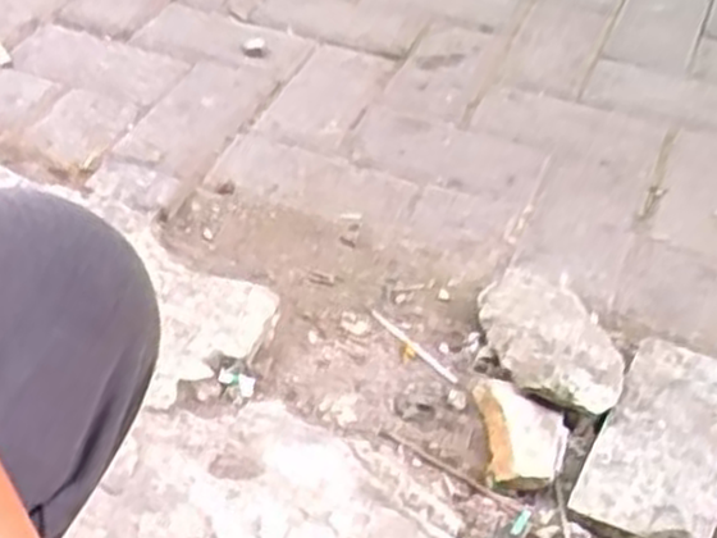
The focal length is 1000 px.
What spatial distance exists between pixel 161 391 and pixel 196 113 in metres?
0.374

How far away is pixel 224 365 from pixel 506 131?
419 millimetres

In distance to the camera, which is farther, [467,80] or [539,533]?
[467,80]

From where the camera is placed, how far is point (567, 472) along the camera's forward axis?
29.83 inches

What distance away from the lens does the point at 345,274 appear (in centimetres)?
89.8

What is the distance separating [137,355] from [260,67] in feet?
2.442

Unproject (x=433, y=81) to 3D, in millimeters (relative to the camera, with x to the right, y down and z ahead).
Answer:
(81, -204, 1089)

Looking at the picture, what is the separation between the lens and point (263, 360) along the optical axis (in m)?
0.809

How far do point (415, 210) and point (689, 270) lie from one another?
0.254 m

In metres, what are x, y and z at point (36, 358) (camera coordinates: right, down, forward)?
(-0.120, 0.033, 0.367)

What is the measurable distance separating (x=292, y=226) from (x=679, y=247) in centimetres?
35.9

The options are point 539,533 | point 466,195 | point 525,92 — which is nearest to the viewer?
point 539,533

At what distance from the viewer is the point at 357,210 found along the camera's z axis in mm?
935

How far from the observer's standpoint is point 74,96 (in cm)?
104.0

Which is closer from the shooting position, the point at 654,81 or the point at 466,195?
the point at 466,195

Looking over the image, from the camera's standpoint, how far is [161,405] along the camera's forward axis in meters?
0.740

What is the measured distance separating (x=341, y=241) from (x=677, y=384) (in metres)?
0.318

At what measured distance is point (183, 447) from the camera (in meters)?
0.704

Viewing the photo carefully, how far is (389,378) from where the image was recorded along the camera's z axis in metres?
0.811

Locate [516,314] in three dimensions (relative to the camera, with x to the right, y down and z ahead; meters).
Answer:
(0.129, 0.037, 0.819)

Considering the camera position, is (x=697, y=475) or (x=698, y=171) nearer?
(x=697, y=475)

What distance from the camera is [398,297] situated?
0.882m

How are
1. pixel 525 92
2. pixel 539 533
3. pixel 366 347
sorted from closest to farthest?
pixel 539 533
pixel 366 347
pixel 525 92
